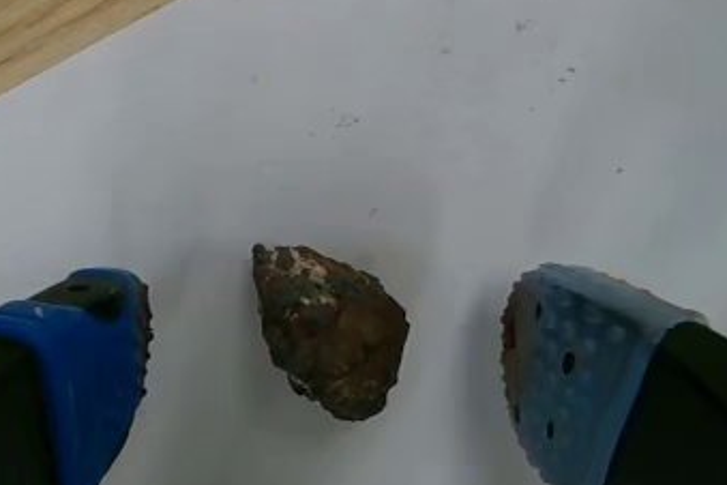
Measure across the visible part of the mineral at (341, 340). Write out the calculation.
Actual span ≈ 2.0 cm
Endpoints: (257, 305), (397, 364)
Span in pixels = sqrt((397 - 257)^2 + (364 - 305)^2) = 152 px
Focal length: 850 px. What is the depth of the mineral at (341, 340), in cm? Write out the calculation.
Depth = focal length * actual span / span in pixels = 850 * 2.0 / 152 = 11.2 cm
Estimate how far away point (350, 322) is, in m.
0.106
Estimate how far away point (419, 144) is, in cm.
11.9
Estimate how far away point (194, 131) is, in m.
0.115
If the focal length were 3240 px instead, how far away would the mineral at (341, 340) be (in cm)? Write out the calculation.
Depth = focal length * actual span / span in pixels = 3240 * 2.0 / 152 = 42.6 cm
